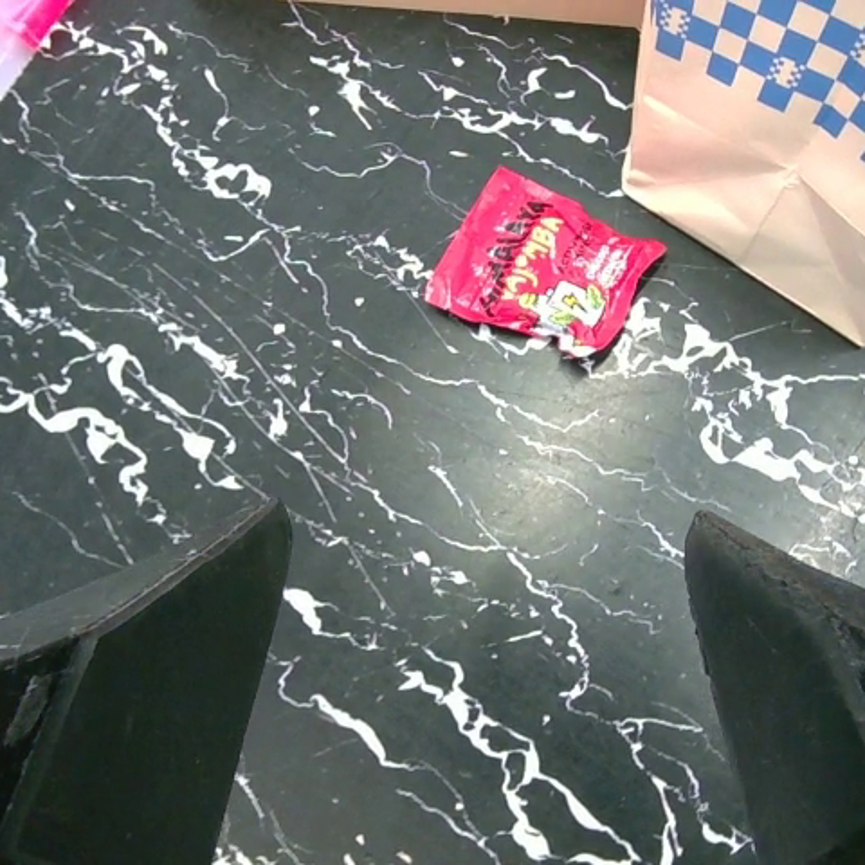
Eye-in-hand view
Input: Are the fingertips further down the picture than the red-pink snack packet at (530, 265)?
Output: yes
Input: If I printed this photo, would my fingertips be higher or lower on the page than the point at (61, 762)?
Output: higher
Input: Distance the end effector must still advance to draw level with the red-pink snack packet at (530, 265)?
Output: 229mm
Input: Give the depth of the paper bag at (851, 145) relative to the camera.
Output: 263mm
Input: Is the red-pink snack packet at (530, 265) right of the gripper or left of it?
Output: right
